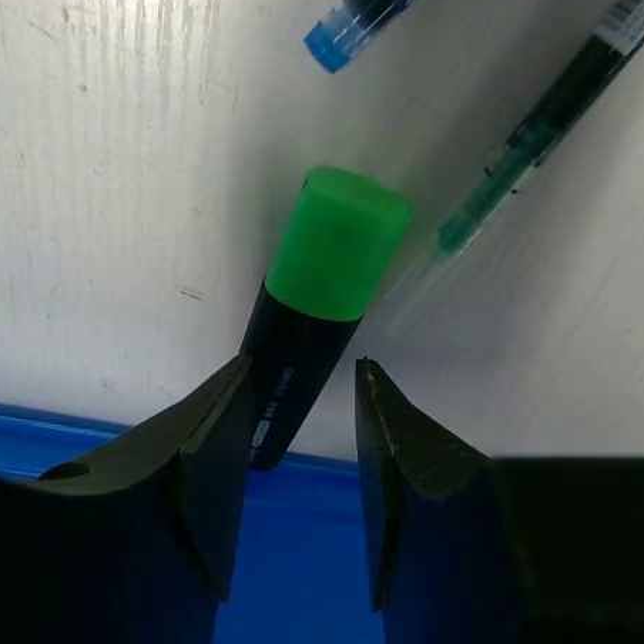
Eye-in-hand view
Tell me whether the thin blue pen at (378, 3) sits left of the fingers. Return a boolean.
false
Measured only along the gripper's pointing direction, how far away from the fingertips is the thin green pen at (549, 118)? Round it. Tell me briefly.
1 inch in the pointing direction.
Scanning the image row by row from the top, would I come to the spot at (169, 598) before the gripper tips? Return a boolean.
False.
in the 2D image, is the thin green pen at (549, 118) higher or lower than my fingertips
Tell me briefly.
In the 2D image, the thin green pen at (549, 118) appears higher than the fingertips.
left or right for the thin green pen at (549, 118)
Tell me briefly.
I'd say right.
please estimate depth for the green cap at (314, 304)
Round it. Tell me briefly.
I'd estimate 5 inches.
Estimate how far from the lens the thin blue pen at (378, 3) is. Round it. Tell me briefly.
The camera is 4 inches from the thin blue pen at (378, 3).
